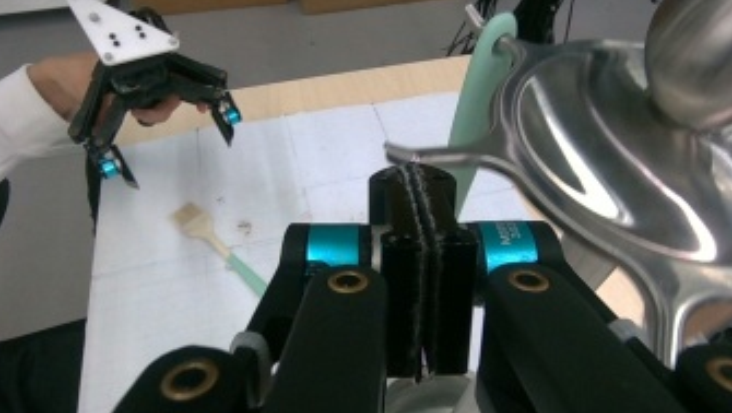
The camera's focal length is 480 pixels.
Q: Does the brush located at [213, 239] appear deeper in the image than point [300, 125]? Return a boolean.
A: False
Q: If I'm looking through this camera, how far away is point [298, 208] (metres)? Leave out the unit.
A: 0.573
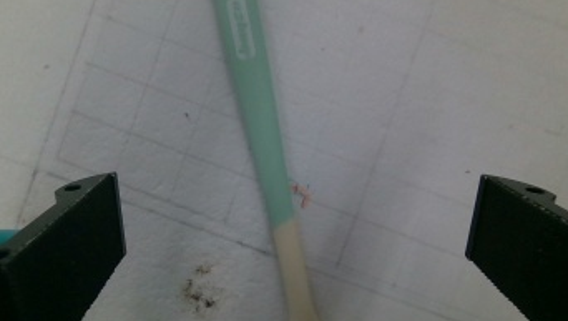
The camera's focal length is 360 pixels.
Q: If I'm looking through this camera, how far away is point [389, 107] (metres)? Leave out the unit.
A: 0.144
